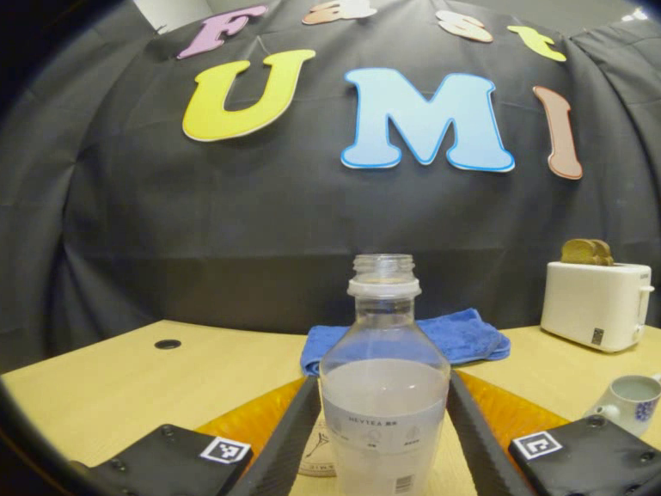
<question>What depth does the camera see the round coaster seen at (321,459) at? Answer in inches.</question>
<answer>7.2 inches from the camera.</answer>
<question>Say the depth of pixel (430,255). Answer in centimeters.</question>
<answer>Pixel (430,255) sits about 52.3 centimeters away.</answer>
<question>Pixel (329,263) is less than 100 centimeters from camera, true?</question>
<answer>Yes</answer>
